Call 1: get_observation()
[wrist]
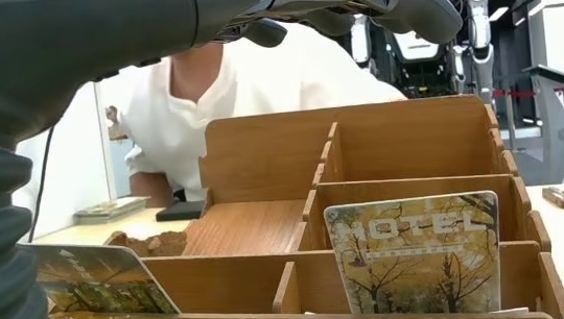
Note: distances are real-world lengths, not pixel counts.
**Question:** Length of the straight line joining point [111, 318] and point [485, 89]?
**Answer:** around 204.1 cm

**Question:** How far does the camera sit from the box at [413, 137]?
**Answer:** around 28.5 cm

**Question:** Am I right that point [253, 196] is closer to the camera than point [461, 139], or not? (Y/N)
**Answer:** N

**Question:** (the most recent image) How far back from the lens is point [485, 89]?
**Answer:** around 193.4 cm

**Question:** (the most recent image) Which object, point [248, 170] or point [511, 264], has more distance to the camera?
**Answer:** point [248, 170]

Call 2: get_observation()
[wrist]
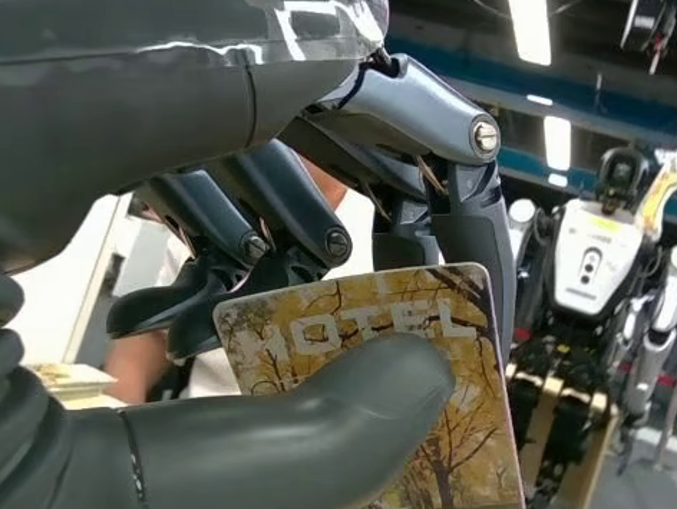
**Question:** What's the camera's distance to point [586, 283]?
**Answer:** around 188.9 cm

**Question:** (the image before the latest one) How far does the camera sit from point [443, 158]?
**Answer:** around 28.2 cm

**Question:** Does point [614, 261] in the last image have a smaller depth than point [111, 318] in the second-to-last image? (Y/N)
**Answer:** N

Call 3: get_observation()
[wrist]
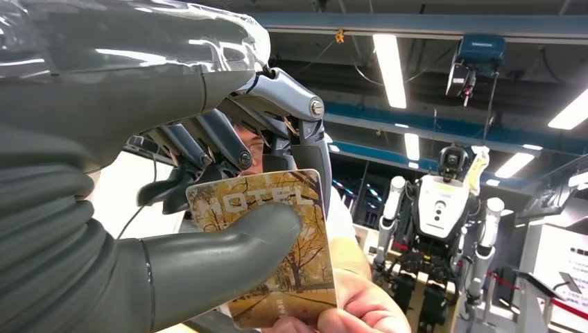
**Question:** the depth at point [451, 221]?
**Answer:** around 171.3 cm

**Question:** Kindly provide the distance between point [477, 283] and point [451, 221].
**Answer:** around 36.3 cm

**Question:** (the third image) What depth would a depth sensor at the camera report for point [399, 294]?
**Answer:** around 189.1 cm

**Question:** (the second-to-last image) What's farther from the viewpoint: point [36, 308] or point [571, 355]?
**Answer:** point [571, 355]

